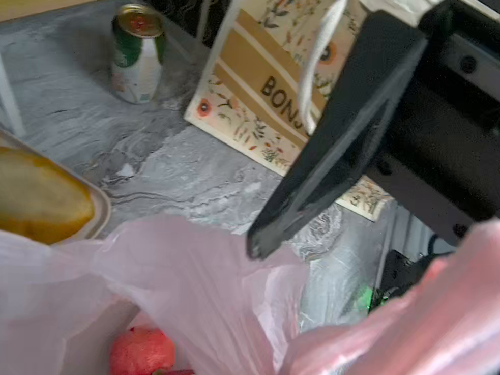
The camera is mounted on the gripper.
### What's the can's width (inches)?
2.4 inches

